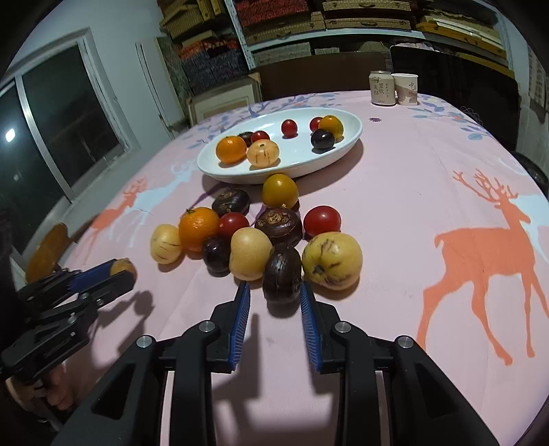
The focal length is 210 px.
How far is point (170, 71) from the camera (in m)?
1.161
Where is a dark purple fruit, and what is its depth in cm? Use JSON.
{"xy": [323, 140], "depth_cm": 25.3}
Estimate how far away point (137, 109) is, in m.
1.062
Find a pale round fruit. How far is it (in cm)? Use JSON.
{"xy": [332, 257], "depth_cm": 12.4}
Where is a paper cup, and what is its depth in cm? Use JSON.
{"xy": [405, 82], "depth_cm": 33.9}
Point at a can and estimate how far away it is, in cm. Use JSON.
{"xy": [382, 82], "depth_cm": 35.9}
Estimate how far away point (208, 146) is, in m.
0.333
